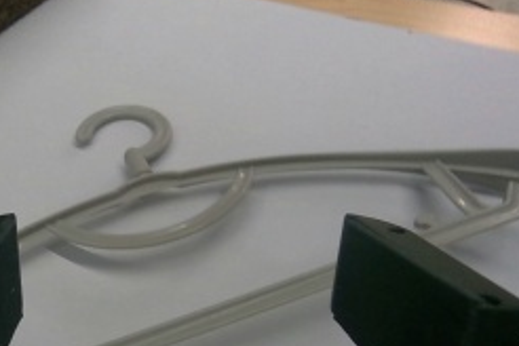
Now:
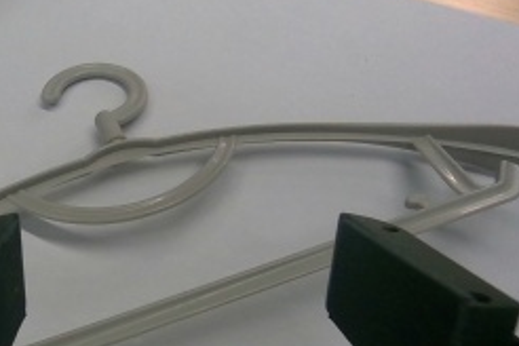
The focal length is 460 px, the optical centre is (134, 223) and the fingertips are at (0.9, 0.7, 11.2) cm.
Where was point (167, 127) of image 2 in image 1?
[191, 161]
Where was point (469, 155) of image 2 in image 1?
[477, 177]
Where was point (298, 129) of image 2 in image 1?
[313, 159]
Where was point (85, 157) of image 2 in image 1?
[115, 189]
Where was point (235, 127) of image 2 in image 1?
[252, 159]
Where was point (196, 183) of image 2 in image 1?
[217, 210]
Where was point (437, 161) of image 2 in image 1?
[446, 184]
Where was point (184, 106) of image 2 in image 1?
[207, 142]
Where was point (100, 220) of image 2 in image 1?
[128, 245]
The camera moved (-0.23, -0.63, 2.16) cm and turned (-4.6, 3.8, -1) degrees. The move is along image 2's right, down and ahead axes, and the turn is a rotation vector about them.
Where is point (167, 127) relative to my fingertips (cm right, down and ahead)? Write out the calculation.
Same point in image 1: (191, 161)
Lens distortion: small
Without the rotation = (191, 161) rotated by (4.6, -3.8, 1) degrees = (162, 124)
Shift in x = 162 - 167 = -5 px, too small to triangulate
Depth ≈ 27.1 cm
Right of the camera = (x - centre x) · depth / focal length = (167 - 134) · 27.1 / 460 = 1.9 cm
Down from the camera = (y - centre y) · depth / focal length = (127 - 223) · 27.1 / 460 = -5.7 cm
Offset = (right, down, depth) - fingertips = (1.9, -5.7, 27.1) - (0.9, 0.7, 11.2) = (1.0, -6.4, 15.9) cm
Would the fingertips close on that exact spot? no
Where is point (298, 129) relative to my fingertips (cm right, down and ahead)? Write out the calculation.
Same point in image 1: (313, 159)
Lens distortion: small
Without the rotation = (313, 159) rotated by (4.6, -3.8, 1) degrees = (282, 126)
Shift in x = 282 - 298 = -16 px
Pixels from centre = 282 - 134 = 148 px
Depth = (focal length · move right - pixels from centre · move ahead) / shift = (460 · (-0.23) - 148 · 2.16) / (-16) = (-105.8 - 319.68) / (-16) = -425.48 / (-16) = 26.6 cm
Right of the camera = (x - centre x) · depth / focal length = (298 - 134) · 26.6 / 460 = 9.5 cm
Down from the camera = (y - centre y) · depth / focal length = (129 - 223) · 26.6 / 460 = -5.4 cm
Offset = (right, down, depth) - fingertips = (9.5, -5.4, 26.6) - (0.9, 0.7, 11.2) = (8.6, -6.1, 15.4) cm
Would the fingertips close on that exact spot? no
